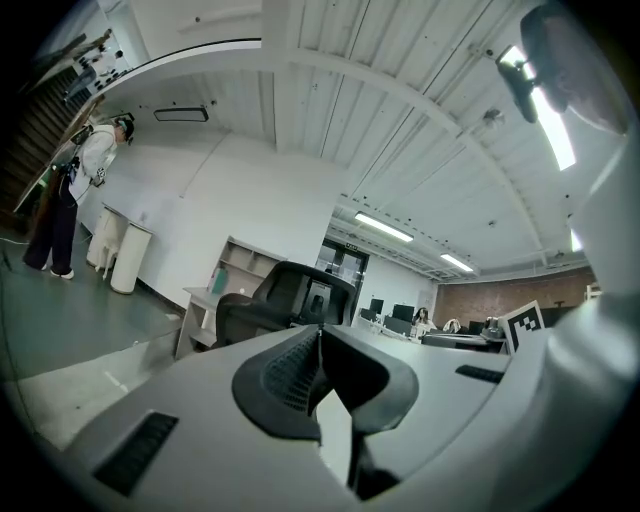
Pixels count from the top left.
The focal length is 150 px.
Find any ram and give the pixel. not in frame
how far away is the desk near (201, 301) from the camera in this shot about 1.02 metres
